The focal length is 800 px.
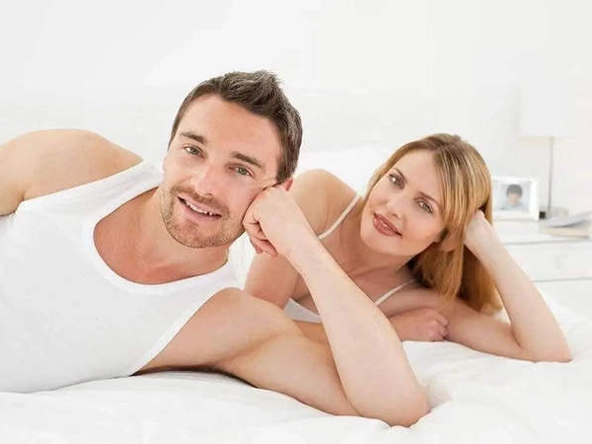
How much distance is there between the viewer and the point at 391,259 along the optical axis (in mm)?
2191

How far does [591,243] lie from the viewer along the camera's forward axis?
3086 millimetres

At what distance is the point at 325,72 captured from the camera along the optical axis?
3.27 meters

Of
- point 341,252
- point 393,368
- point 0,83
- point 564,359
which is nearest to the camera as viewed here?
point 393,368

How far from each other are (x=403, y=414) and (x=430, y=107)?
7.06 feet

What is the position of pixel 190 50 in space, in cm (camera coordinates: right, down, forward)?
(-40, -66, 309)

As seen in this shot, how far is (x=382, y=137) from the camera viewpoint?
3.33m

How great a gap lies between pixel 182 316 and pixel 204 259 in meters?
0.13

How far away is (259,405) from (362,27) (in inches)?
86.6

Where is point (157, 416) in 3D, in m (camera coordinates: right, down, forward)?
(-0.23, 0.32, 1.31)

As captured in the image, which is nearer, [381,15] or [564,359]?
[564,359]

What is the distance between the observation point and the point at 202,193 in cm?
151

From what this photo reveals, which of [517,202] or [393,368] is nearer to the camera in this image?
[393,368]

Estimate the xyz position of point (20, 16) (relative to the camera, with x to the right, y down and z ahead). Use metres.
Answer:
(-0.98, -0.73, 2.87)

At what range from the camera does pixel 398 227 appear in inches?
79.0

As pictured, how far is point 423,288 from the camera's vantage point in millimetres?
2218

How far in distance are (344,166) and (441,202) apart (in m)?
0.82

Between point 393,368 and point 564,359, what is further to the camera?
point 564,359

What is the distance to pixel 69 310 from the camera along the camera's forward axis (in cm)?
150

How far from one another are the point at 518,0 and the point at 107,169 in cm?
244

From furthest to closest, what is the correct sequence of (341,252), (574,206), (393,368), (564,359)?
(574,206), (341,252), (564,359), (393,368)

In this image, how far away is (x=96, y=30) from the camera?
117 inches

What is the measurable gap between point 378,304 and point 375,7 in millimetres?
1599
